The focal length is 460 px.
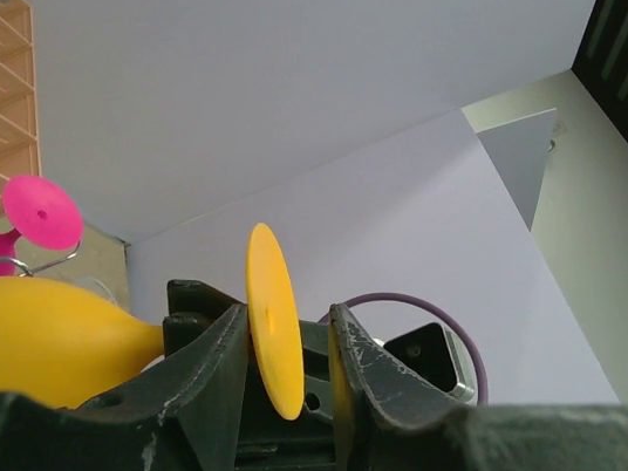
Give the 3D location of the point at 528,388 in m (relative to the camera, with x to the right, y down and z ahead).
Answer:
(0.410, 0.291, 0.860)

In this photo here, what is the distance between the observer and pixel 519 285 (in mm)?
925

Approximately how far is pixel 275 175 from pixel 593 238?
1.66 m

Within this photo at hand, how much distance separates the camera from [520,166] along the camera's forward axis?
1.38 m

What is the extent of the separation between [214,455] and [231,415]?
0.059 ft

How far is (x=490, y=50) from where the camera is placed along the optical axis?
95.5 centimetres

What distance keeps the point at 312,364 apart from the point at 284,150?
88.5cm

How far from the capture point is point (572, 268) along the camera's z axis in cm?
202.0

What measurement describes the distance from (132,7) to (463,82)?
0.70 metres

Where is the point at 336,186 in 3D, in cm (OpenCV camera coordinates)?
(5.5, -11.8, 111.3)

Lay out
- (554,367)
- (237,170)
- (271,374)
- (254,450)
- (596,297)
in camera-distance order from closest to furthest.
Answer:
(271,374), (254,450), (554,367), (237,170), (596,297)

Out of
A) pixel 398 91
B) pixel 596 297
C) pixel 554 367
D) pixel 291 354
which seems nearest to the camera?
pixel 291 354

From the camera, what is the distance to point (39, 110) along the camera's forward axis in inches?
30.81

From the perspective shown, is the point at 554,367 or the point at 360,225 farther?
the point at 360,225

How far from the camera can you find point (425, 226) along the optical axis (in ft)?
3.34

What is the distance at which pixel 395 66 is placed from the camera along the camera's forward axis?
3.041 feet

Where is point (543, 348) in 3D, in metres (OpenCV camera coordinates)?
(0.445, 0.219, 0.877)

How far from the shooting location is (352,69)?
2.962 feet

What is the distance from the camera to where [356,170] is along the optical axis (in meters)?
1.11

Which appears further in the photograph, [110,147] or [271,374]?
[110,147]

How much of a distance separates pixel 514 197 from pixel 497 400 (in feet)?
5.31

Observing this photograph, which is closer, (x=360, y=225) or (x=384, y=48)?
(x=384, y=48)

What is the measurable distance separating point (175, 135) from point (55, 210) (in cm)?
54.6
